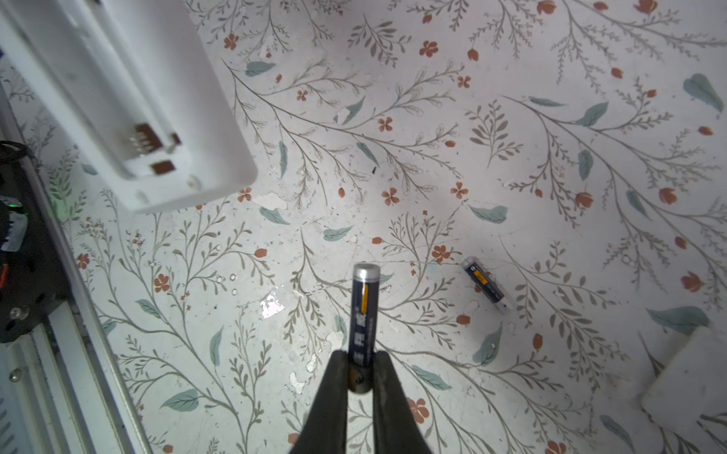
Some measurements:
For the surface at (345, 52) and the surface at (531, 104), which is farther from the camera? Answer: surface at (345, 52)
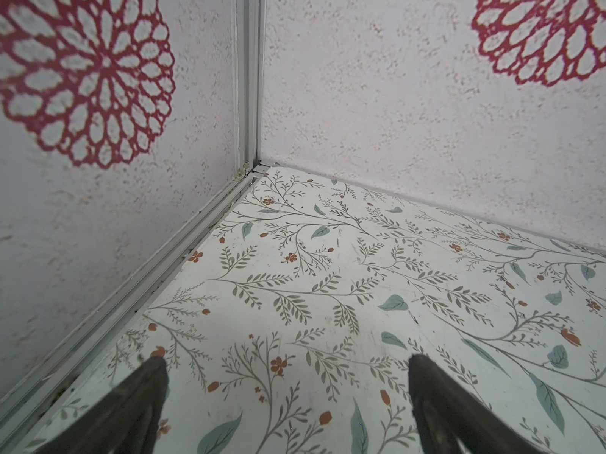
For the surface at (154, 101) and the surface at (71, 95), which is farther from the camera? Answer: surface at (154, 101)
